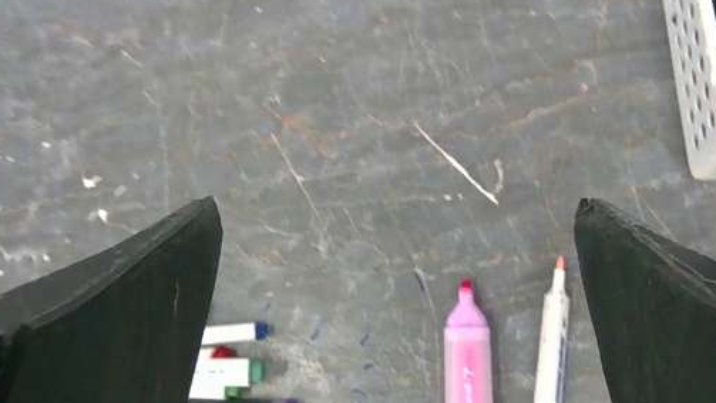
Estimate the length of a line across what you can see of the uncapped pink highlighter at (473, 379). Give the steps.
Actual size ≈ 2.3 cm
Opposite edges: (445, 380), (492, 379)
Size in pixels = √((492 - 445)² + (380 - 379)²) = 47 px
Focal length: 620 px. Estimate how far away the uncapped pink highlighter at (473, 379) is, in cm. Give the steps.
Distance from the camera = focal length × actual size / size in pixels = 620 × 2.3 / 47 = 30.3 cm
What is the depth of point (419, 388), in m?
0.317
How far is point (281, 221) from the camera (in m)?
0.360
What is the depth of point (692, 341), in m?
0.089
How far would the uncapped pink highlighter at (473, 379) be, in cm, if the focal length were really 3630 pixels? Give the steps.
Distance from the camera = focal length × actual size / size in pixels = 3630 × 2.3 / 47 = 177.6 cm
